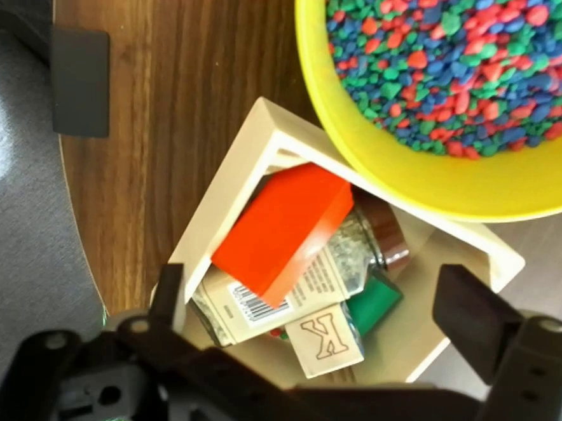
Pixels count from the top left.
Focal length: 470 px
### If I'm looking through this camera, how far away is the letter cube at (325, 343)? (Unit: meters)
I'd say 0.230 m.

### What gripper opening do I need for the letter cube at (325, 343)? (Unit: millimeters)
Close to 33 mm.

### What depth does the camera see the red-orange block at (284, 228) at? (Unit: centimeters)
Maybe 19.1 cm.

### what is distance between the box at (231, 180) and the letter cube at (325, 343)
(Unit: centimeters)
About 9.3 cm, straight-line.

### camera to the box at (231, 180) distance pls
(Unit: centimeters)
21.3 cm, roughly.

